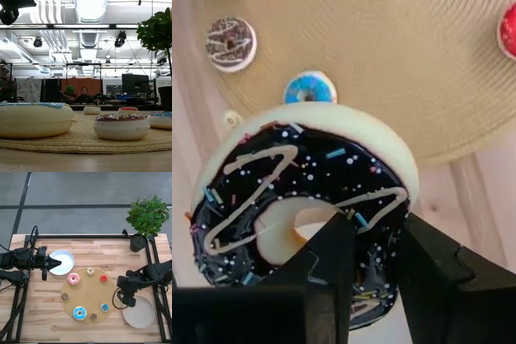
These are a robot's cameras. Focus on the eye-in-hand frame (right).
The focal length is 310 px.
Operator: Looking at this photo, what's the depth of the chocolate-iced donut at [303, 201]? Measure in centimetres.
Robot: 9.2 centimetres
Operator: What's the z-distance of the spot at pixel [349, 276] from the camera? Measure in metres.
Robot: 0.075 metres
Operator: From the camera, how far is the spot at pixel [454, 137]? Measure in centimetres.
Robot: 27.0 centimetres
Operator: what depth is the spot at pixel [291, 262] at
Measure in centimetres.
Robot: 6.7 centimetres
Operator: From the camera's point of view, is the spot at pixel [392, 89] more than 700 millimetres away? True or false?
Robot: false
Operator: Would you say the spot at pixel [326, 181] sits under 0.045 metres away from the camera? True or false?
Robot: false
